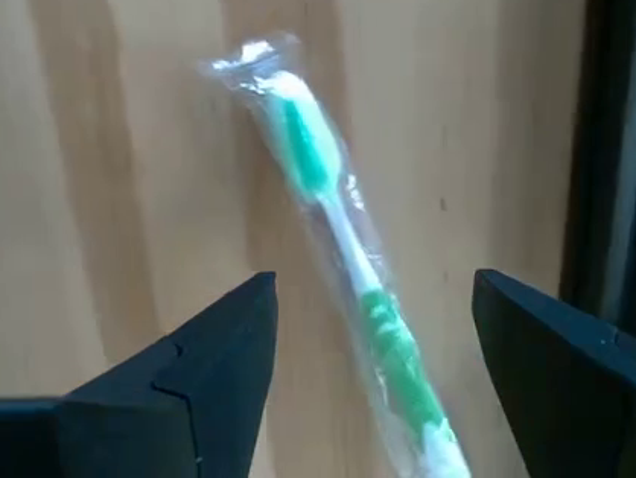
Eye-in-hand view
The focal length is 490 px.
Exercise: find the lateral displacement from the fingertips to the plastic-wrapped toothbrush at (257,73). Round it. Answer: The side offset from the fingertips to the plastic-wrapped toothbrush at (257,73) works out to 0.03m to the left.
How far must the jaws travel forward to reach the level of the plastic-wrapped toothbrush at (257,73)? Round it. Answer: Only counting the approach direction, the plastic-wrapped toothbrush at (257,73) is forward of the fingertip plane by 0.03m.
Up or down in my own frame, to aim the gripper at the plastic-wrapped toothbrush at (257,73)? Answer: For pointing at the plastic-wrapped toothbrush at (257,73), the required vertical shift in the tool frame is up.
